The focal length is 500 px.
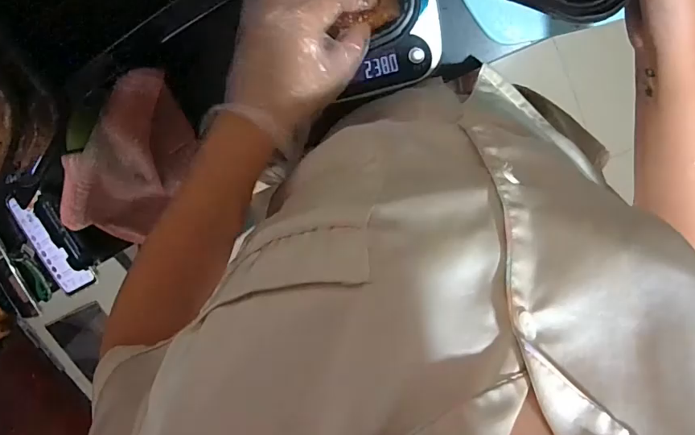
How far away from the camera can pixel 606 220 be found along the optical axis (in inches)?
8.03

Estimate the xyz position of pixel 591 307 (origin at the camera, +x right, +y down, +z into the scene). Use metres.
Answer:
(0.100, 0.038, 0.185)

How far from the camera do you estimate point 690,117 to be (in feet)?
0.946

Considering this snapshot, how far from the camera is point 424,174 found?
232mm

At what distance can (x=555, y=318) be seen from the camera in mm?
189

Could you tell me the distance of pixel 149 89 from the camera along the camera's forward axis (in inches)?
17.15

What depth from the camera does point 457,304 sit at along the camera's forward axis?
191 millimetres

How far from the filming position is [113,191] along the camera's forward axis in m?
0.496

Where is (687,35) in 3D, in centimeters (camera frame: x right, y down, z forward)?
(23.1, -12.7, 26.6)

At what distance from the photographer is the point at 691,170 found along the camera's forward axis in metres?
0.296

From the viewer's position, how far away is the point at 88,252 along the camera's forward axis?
582 millimetres
